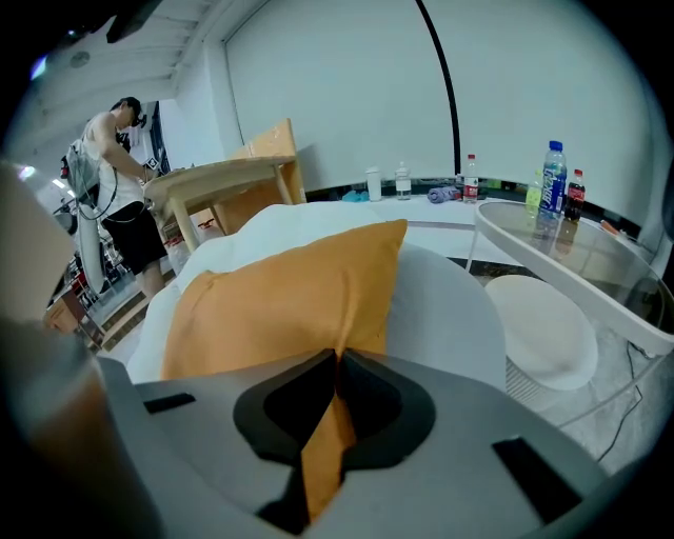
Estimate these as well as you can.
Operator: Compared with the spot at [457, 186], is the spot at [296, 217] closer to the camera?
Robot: Yep.
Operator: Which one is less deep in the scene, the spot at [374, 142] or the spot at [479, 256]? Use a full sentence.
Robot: Between the spot at [374, 142] and the spot at [479, 256], the lens is nearest to the spot at [479, 256].
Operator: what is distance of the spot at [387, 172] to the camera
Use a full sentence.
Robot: The spot at [387, 172] appears at a camera distance of 847 millimetres.
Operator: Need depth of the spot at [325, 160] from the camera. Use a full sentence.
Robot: In camera coordinates, the spot at [325, 160] has a depth of 965 millimetres.
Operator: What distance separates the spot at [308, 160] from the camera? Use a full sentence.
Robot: The distance between the lens and the spot at [308, 160] is 1016 millimetres.
